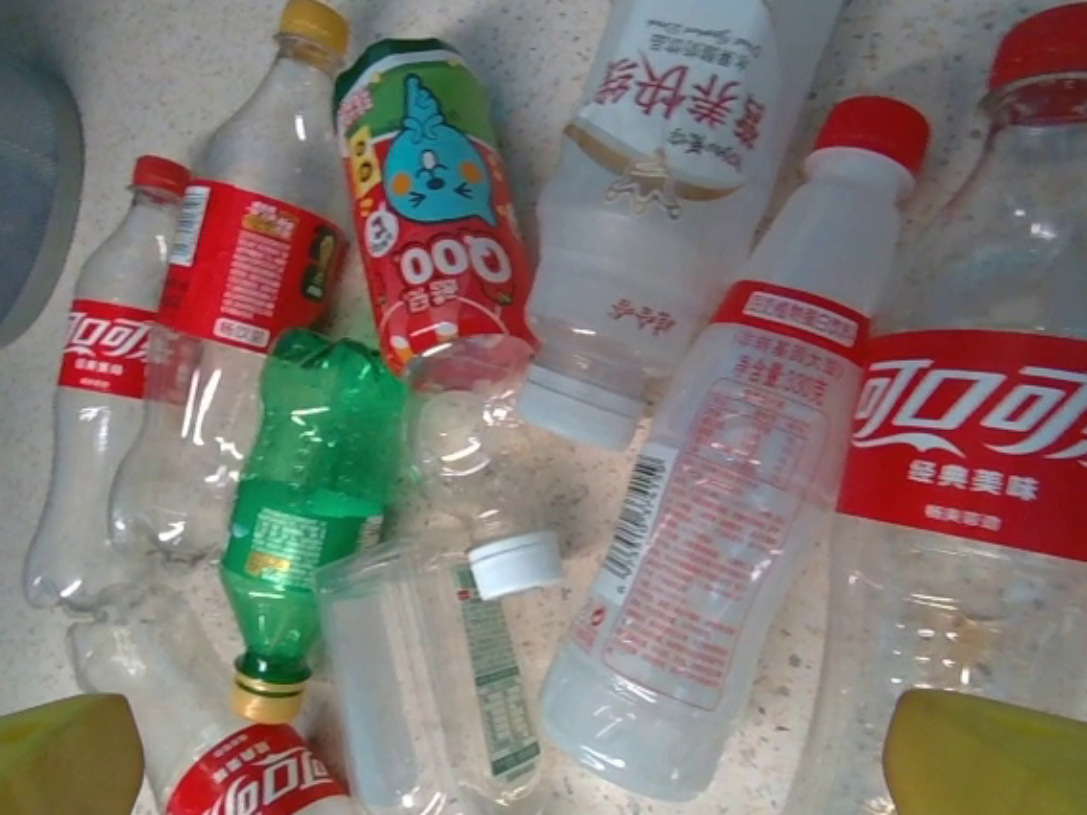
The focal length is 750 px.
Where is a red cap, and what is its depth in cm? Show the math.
Location: (886, 127)
Opposite edges: (828, 117), (929, 143)
Size in the image = sqrt((929 - 828)^2 + (143 - 117)^2) = 104 px
True size: about 2.8 cm
Distance from the camera = focal length * true size / size in the image = 750 * 2.8 / 104 = 20.2 cm
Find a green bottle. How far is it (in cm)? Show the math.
Location: (319, 472)
Opposite edges: (265, 721), (347, 340)
Size in the image = sqrt((347 - 265)^2 + (721 - 340)^2) = 390 px
True size: about 15.9 cm
Distance from the camera = focal length * true size / size in the image = 750 * 15.9 / 390 = 30.6 cm
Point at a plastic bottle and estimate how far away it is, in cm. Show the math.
Location: (737, 472)
Opposite edges: (604, 778), (901, 104)
Size in the image = sqrt((901 - 604)^2 + (778 - 104)^2) = 737 px
True size: about 20.2 cm
Distance from the camera = focal length * true size / size in the image = 750 * 20.2 / 737 = 20.6 cm
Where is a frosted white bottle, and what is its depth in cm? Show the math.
Location: (656, 196)
Opposite edges: (560, 155), (754, 229)
Size in the image = sqrt((754 - 560)^2 + (229 - 155)^2) = 208 px
True size: about 6.2 cm
Distance from the camera = focal length * true size / size in the image = 750 * 6.2 / 208 = 22.4 cm
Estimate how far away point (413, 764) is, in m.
0.242
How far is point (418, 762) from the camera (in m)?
0.242
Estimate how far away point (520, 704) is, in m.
0.260
